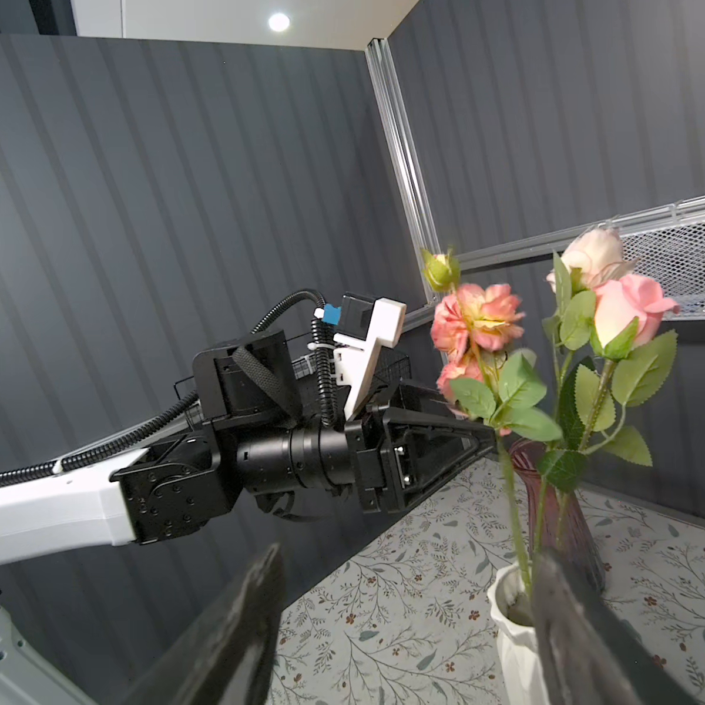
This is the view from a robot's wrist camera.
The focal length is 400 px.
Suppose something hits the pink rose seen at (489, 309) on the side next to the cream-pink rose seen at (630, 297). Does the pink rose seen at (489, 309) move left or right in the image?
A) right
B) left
B)
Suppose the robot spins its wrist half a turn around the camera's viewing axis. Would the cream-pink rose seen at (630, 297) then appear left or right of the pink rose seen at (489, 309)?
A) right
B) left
B)
